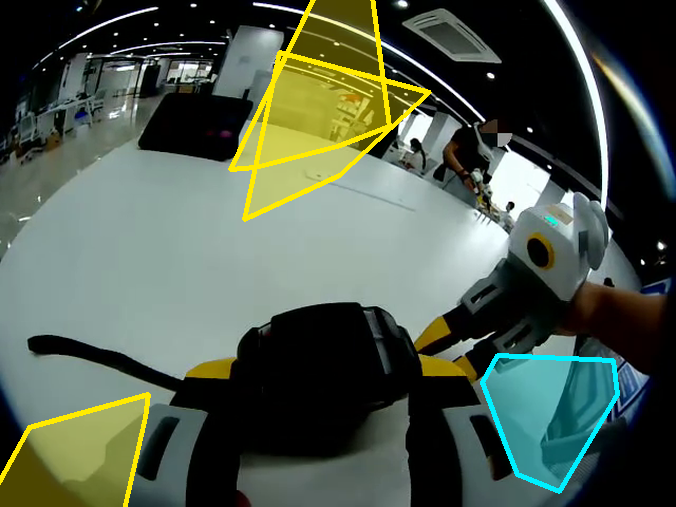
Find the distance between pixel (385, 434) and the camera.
roughly 123 millimetres
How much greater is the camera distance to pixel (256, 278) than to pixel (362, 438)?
roughly 82 millimetres
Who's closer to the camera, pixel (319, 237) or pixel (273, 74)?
pixel (319, 237)
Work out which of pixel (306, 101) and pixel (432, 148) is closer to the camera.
pixel (306, 101)
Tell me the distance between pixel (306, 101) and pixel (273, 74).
roughly 223 millimetres
